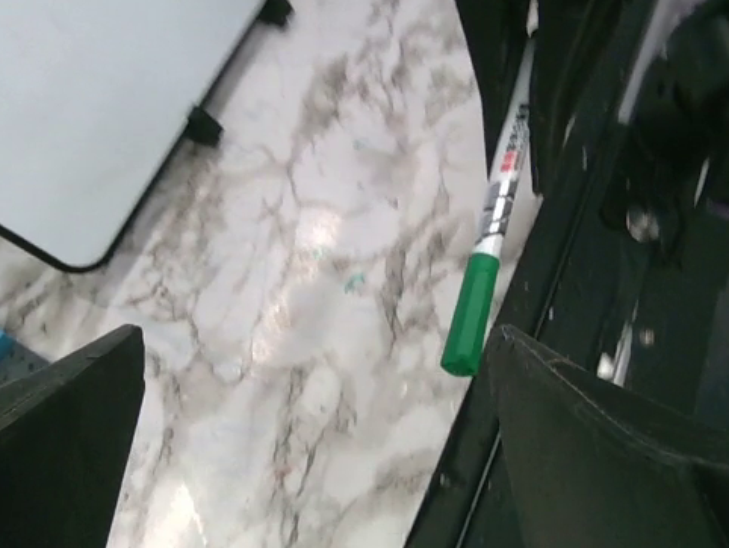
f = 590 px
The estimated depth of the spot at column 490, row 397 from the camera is 0.44 meters.
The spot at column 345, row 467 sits 0.40 meters from the camera.
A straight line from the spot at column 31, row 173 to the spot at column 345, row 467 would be 0.28 meters long.
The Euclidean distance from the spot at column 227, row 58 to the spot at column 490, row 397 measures 0.34 meters.
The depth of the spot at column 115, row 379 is 0.12 meters.
